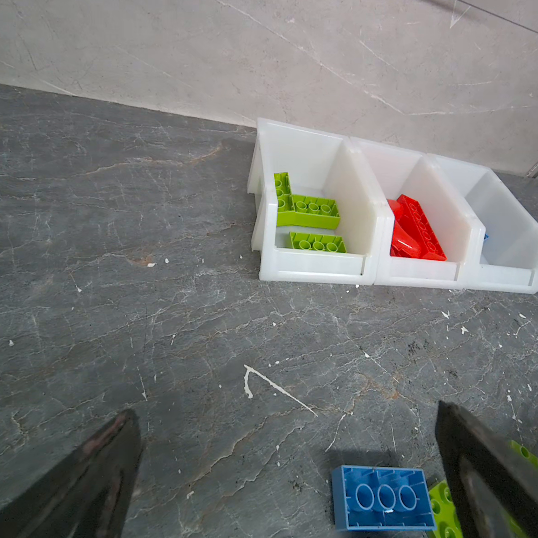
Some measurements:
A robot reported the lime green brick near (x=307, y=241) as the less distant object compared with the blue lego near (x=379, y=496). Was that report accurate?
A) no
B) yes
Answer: A
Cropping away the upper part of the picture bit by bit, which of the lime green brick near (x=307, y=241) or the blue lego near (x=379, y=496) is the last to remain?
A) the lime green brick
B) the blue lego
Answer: B
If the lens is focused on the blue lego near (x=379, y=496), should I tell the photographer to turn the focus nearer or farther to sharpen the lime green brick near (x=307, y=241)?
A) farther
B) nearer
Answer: A
